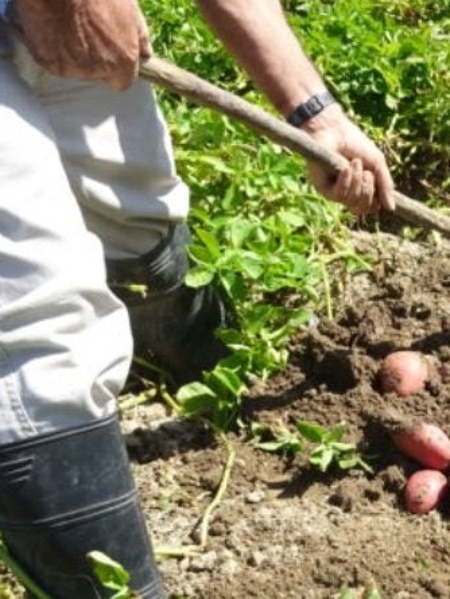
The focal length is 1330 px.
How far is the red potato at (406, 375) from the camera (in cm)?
299.0
